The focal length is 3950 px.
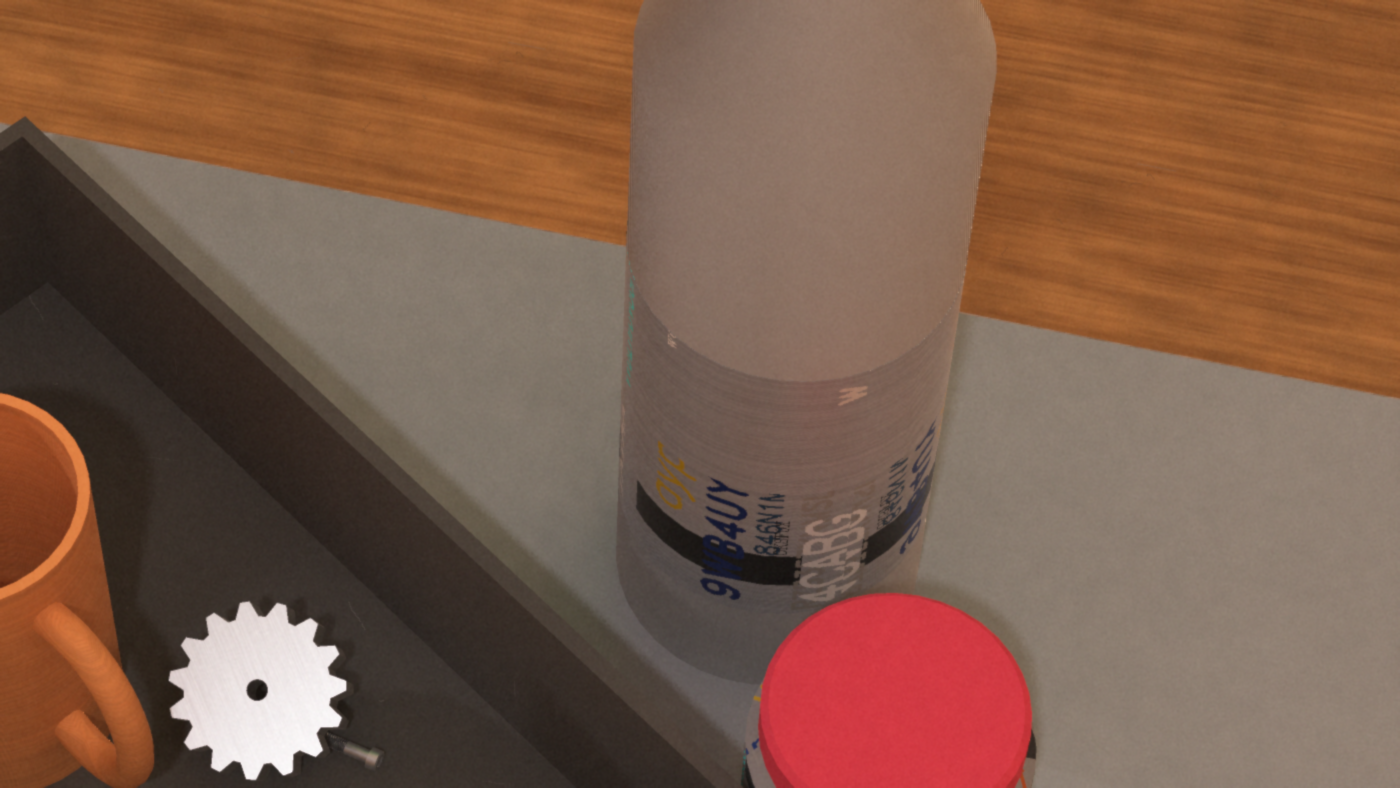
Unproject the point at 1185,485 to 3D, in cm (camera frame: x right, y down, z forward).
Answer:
(14.3, 2.7, 116.5)

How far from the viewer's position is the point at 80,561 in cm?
102.8

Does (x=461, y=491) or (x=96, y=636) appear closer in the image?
(x=96, y=636)

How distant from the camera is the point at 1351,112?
232.8 centimetres

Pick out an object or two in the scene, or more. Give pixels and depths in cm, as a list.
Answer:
- bolt (356, 751): 109.7 cm
- gear (237, 679): 107.9 cm

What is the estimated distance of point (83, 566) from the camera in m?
1.032

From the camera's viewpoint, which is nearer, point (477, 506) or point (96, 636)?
point (96, 636)

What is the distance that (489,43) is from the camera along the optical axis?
2.334 metres

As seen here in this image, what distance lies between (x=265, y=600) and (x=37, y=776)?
85 mm

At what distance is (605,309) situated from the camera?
1.192 metres

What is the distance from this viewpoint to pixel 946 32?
3.046 ft

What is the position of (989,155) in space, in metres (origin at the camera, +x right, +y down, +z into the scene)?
(0.169, -0.139, 2.301)

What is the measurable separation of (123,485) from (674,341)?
22.1cm

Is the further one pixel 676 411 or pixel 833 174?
pixel 676 411

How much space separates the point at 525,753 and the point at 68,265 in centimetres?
20.4

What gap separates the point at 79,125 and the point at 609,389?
3.844 ft

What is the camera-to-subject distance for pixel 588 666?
3.404 ft

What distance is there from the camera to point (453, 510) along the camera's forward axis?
1.151 m
